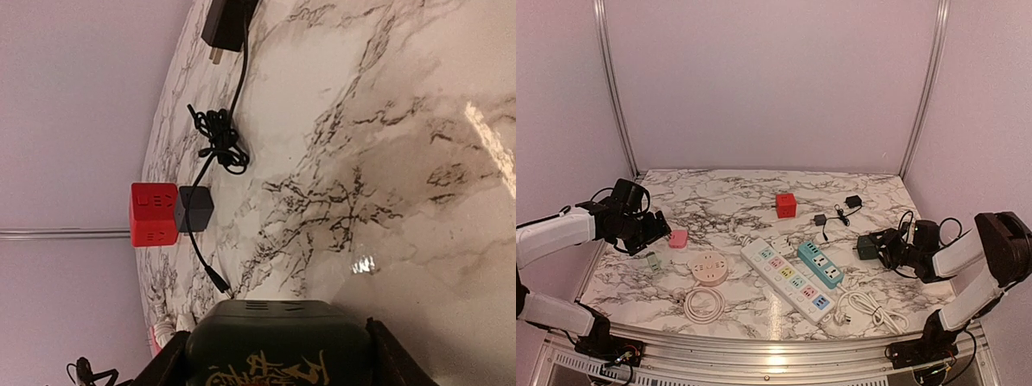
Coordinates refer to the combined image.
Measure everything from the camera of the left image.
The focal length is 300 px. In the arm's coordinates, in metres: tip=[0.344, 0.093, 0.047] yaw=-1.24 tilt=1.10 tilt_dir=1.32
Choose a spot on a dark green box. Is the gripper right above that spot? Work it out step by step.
Dark green box: pixel (277, 352)
Spot straight below the gripper: (357, 317)
Error right in the image ≈ 0.020 m (as if seen from straight overhead; perspective puts the point's pixel left of the landing spot)
Error up in the image ≈ 0.008 m (as if seen from straight overhead; perspective puts the point's pixel below the landing spot)
Image right, in the arm's axes = (cos(yaw), sin(yaw)) = (cos(-1.24), sin(-1.24)) = (0.325, -0.946)
Image up, in the arm's axes = (-sin(yaw), cos(yaw)) = (0.946, 0.325)
Move = error right × image right + error up × image up = 0.020 × (0.325, -0.946) + 0.008 × (0.946, 0.325) = (0.014, -0.016) m
New position = tip + move = (0.344, 0.093) + (0.014, -0.016) = (0.358, 0.077) m
Distance to move = √(0.014² + (-0.016)²) = 0.021 m
Lined up (within 0.02 m)? 0.021 ≥ 0.02, so no
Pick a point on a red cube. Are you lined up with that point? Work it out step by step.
Red cube: pixel (153, 215)
Spot straight below the gripper: (357, 317)
Error right in the image ≈ -0.268 m
Error up in the image ≈ 0.042 m
Image right, in the arm's axes = (cos(yaw), sin(yaw)) = (cos(-1.24), sin(-1.24)) = (0.325, -0.946)
Image up, in the arm's axes = (-sin(yaw), cos(yaw)) = (0.946, 0.325)
Move = error right × image right + error up × image up = -0.268 × (0.325, -0.946) + 0.042 × (0.946, 0.325) = (-0.047, 0.267) m
New position = tip + move = (0.344, 0.093) + (-0.047, 0.267) = (0.297, 0.360) m
Distance to move = √((-0.047)² + 0.267²) = 0.271 m
Lined up (within 0.02 m)? 0.271 ≥ 0.02, so no
